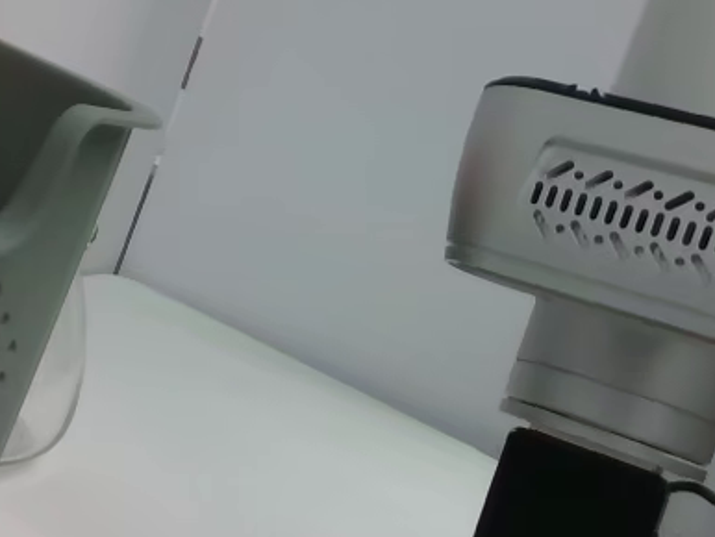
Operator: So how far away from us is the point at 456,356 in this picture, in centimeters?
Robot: About 89.6 cm.
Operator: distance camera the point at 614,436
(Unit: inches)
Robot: About 11.3 in.
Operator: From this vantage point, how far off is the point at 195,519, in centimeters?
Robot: About 53.9 cm.
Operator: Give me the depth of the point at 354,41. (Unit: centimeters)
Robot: About 87.1 cm.
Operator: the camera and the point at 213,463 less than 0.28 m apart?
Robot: No.
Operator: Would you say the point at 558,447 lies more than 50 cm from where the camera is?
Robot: No.
